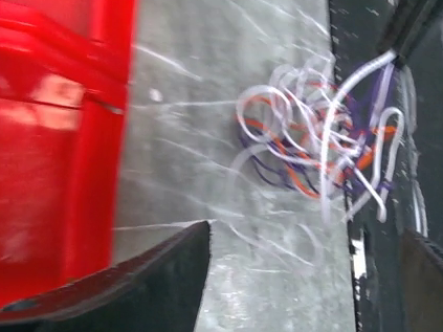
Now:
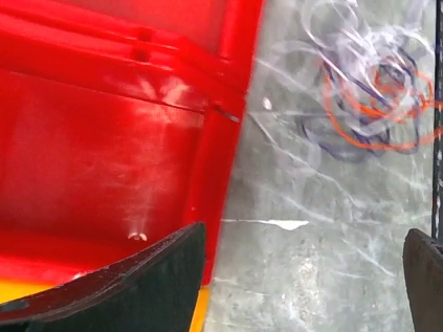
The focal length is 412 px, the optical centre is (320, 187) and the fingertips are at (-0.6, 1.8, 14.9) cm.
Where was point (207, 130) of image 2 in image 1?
[85, 125]
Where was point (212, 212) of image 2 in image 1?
[100, 220]
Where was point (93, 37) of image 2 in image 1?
out of view
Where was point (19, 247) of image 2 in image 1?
out of view
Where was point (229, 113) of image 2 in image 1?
[110, 105]
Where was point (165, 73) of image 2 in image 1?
[20, 57]
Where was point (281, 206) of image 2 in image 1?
[183, 207]
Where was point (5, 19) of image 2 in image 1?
out of view
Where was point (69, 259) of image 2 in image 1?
out of view
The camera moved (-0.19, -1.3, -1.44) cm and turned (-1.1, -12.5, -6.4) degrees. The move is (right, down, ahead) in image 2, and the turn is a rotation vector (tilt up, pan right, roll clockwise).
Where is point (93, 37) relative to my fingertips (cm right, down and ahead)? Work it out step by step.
Match in image 1: out of view, so can't triangulate
Estimated depth ≈ 19.6 cm
Right of the camera ≈ -10.9 cm
Down from the camera ≈ -7.3 cm
From the fingertips = (right, down, depth) - fingertips = (-10.9, -7.3, 19.6) - (-0.6, 1.8, 14.9) = (-10.3, -9.1, 4.7) cm
If I closed now, would that point be between the fingertips? no
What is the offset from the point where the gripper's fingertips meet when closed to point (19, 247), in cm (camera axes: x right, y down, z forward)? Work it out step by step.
Match in image 1: out of view, so can't triangulate
Estimated depth ≈ 21.3 cm
Right of the camera ≈ -15.8 cm
Down from the camera ≈ 3.1 cm
From the fingertips = (right, down, depth) - fingertips = (-15.8, 3.1, 21.3) - (-0.6, 1.8, 14.9) = (-15.2, 1.3, 6.4) cm
If I closed now, would that point be between the fingertips? no
